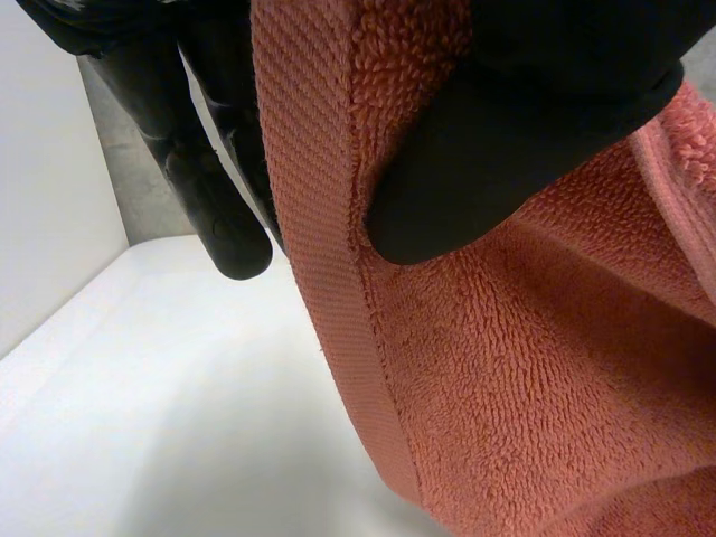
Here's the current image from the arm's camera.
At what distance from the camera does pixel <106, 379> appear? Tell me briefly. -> Along the camera's viewing axis, pixel <106, 379> is 33 cm out.
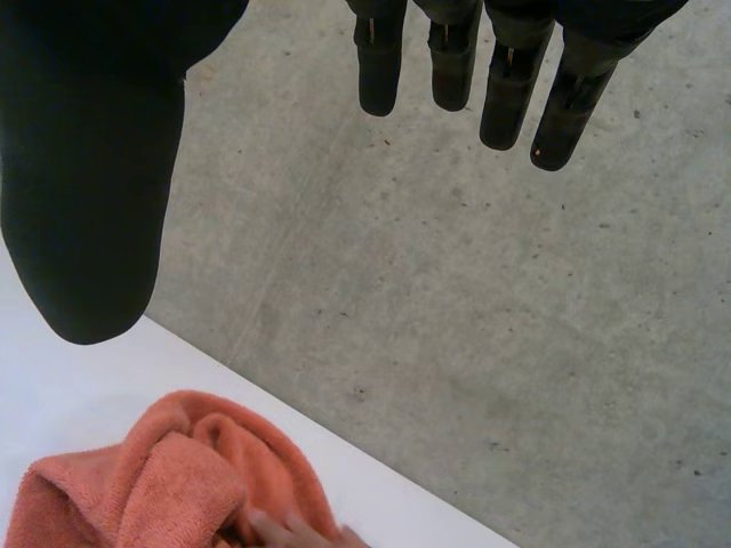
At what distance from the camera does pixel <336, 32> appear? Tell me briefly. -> Along the camera's viewing axis, pixel <336, 32> is 68 cm out.
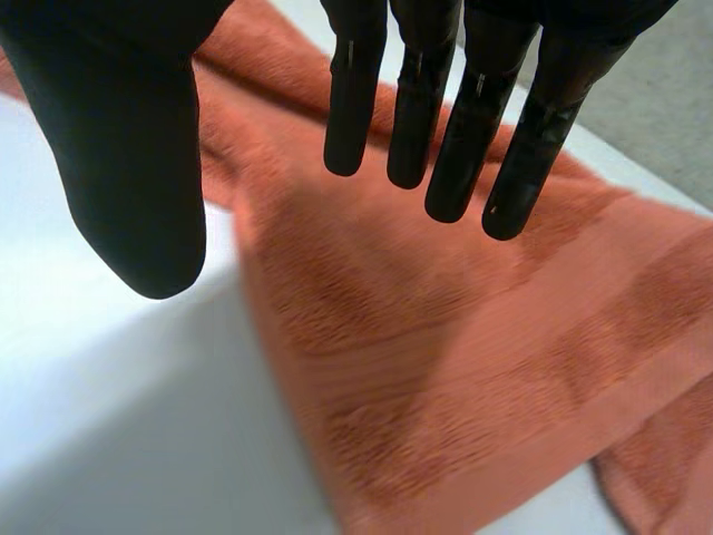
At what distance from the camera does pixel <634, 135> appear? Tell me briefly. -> Along the camera's viewing axis, pixel <634, 135> is 60 cm out.
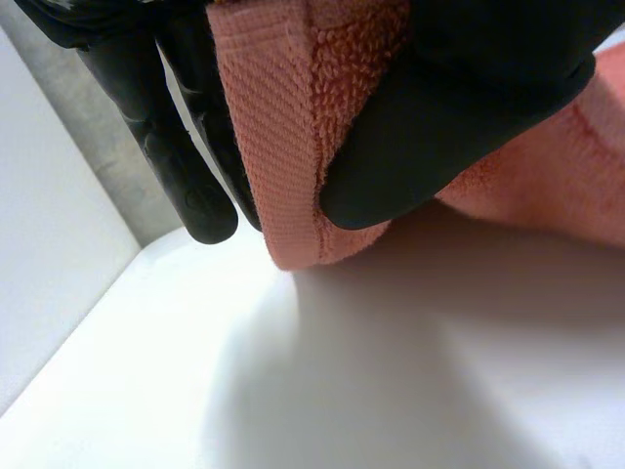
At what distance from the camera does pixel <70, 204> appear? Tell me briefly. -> Along the camera's viewing axis, pixel <70, 204> is 50 cm out.
